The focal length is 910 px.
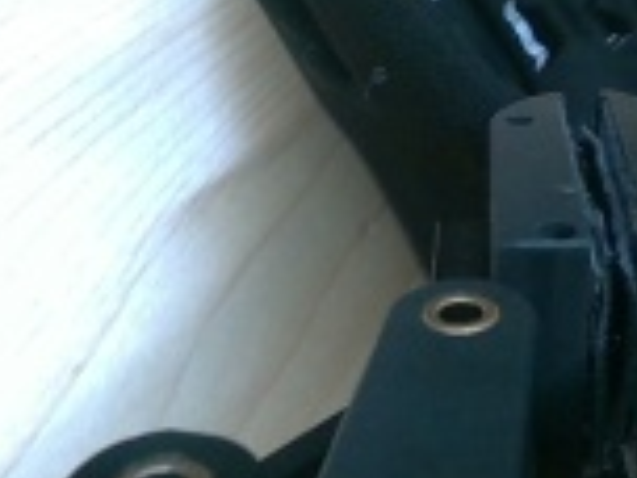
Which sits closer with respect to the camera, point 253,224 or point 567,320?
point 567,320

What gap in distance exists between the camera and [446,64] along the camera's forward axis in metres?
0.160

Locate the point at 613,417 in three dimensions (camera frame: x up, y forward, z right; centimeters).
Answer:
(-1.8, 9.0, 3.0)

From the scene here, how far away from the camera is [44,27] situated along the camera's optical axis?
21.3 cm

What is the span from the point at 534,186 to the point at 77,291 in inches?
4.52

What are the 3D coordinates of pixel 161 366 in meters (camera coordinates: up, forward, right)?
(-0.024, 0.181, -0.028)

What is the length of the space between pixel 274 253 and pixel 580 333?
11.5cm

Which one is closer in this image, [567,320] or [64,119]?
[567,320]

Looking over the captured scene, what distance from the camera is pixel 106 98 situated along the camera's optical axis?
206 mm

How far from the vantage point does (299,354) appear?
0.607 feet

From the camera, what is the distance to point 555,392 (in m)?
0.085

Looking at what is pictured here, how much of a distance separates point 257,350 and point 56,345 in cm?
3.5

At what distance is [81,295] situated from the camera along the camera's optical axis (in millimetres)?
185

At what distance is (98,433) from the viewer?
0.174 m

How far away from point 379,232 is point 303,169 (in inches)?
0.86

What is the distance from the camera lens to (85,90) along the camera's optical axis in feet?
0.678

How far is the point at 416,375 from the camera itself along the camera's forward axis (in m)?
0.071

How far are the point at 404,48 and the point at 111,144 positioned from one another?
0.070m

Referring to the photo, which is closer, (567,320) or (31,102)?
(567,320)

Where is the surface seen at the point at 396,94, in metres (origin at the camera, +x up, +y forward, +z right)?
(0.026, 0.165, 0.014)

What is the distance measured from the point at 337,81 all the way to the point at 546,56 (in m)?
0.062
